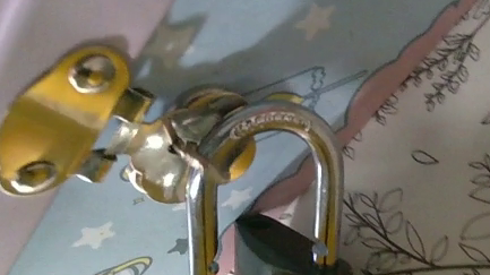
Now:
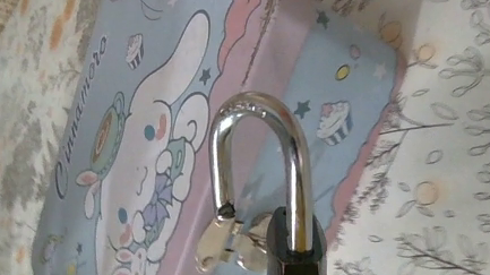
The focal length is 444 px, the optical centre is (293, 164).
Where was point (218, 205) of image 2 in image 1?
moved
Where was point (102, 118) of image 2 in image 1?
out of view
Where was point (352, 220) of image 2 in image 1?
[380, 116]
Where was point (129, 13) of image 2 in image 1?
out of view
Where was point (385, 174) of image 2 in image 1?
[469, 38]
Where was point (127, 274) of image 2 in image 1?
out of view
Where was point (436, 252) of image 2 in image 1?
out of view
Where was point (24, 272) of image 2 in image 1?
out of view
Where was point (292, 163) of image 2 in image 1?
moved
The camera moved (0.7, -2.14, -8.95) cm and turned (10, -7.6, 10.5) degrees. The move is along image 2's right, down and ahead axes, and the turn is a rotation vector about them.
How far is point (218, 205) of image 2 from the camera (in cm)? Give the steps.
In image 1: it moved, so can't triangulate
Depth: about 11.4 cm
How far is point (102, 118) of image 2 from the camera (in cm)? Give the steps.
In image 1: out of view, so can't triangulate
Depth: about 19.2 cm
